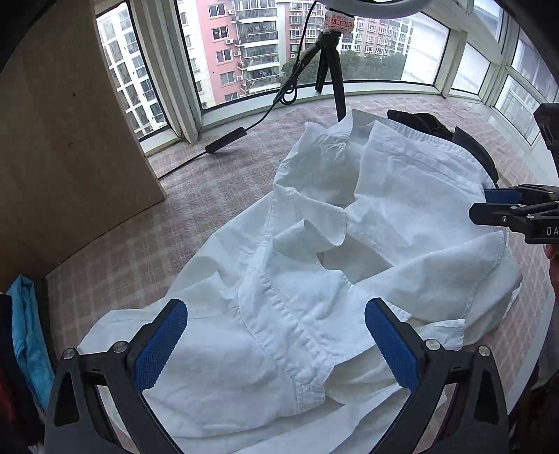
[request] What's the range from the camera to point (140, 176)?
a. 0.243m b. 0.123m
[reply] a. 0.243m
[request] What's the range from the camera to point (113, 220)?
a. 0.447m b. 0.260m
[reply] b. 0.260m
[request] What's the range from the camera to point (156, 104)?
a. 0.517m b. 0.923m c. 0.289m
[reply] c. 0.289m
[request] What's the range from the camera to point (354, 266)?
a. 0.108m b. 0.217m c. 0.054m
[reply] b. 0.217m
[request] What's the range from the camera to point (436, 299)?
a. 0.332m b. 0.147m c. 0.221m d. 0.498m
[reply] b. 0.147m
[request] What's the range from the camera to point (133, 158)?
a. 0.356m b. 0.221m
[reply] b. 0.221m
